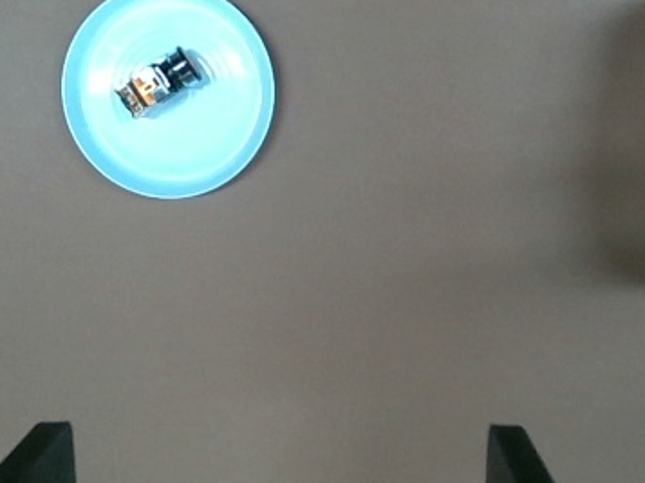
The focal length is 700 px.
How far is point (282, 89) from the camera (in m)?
0.617
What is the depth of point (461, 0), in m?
0.603
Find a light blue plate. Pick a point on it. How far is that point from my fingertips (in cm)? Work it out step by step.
Where the fingertips would meet: pixel (281, 462), depth ≈ 16.4 cm
Light blue plate: pixel (177, 152), depth ≈ 61.9 cm
Forward = object depth - fingertip depth = 61.9 - 16.4 = 45.5 cm
Right of the fingertips ≈ -12.0 cm
Down from the fingertips ≈ -10.2 cm
Total distance = sqrt(forward^2 + right^2 + down^2) = sqrt(45.5^2 + (-12.0)^2 + (-10.2)^2) = 48.1 cm
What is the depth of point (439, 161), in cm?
62.3
